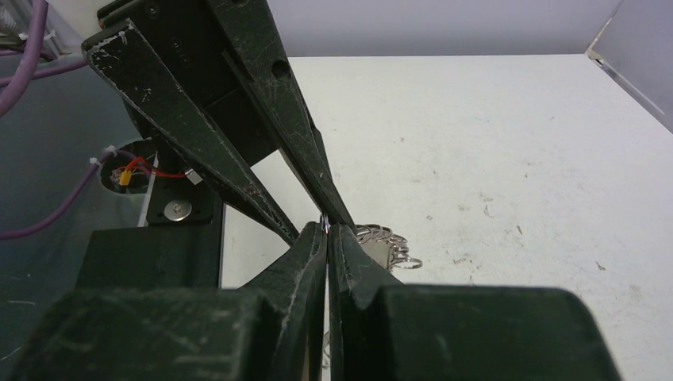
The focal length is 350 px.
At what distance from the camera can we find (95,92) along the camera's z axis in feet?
1.693

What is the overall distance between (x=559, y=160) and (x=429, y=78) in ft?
0.821

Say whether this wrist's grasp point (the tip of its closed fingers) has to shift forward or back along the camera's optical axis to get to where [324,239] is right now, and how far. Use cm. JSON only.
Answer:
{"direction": "back", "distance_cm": 1.9}

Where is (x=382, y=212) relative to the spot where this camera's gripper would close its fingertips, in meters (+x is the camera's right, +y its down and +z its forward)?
(0.061, 0.009, 0.266)

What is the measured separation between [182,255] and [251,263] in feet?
0.236

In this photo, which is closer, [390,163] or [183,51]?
[183,51]

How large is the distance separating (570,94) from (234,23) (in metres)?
0.685

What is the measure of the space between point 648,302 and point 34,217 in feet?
2.209

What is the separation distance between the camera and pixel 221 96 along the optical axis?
0.540 ft

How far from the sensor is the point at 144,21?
130mm

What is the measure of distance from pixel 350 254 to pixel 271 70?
87mm

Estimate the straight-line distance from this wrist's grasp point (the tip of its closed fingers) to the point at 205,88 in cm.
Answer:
8.6

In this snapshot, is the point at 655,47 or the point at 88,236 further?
the point at 655,47

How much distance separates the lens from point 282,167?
17.71 inches

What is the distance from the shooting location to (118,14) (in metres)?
0.126

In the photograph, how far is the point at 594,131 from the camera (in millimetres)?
553

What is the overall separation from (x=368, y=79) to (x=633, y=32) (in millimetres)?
546

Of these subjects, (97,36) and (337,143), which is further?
(337,143)

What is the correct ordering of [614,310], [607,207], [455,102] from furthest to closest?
1. [455,102]
2. [607,207]
3. [614,310]

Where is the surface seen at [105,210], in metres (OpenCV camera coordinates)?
(-0.258, 0.024, 0.386)

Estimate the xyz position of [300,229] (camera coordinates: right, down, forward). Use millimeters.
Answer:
(-38, 45, 391)

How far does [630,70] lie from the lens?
0.678 m

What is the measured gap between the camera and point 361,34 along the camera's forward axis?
0.665 m

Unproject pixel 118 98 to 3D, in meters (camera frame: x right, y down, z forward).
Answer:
(-0.323, -0.138, 0.512)

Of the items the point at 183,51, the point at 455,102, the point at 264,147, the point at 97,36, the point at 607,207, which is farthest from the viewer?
the point at 455,102

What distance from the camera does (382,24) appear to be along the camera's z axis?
0.657m

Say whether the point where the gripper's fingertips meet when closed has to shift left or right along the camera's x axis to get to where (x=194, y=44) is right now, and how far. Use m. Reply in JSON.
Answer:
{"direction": "left", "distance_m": 0.056}
